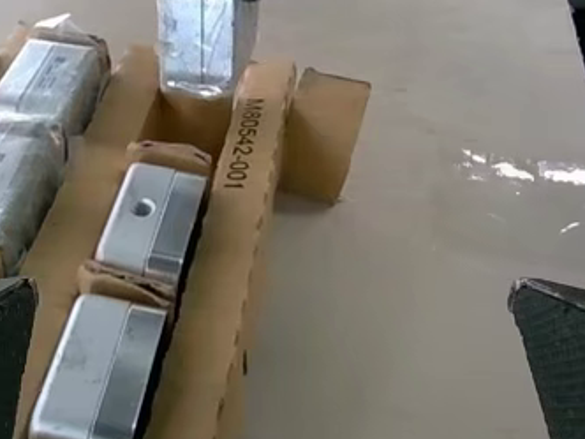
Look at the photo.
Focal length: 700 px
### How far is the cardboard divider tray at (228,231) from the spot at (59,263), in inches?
My estimate is 1.8 inches.

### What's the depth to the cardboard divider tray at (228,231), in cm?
The depth is 18.7 centimetres.

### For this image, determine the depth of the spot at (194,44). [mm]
The spot at (194,44) sits about 192 millimetres away.

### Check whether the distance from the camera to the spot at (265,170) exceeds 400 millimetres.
No.

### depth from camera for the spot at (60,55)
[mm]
It's 210 millimetres away.

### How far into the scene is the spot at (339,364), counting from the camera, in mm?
Looks like 205 millimetres.

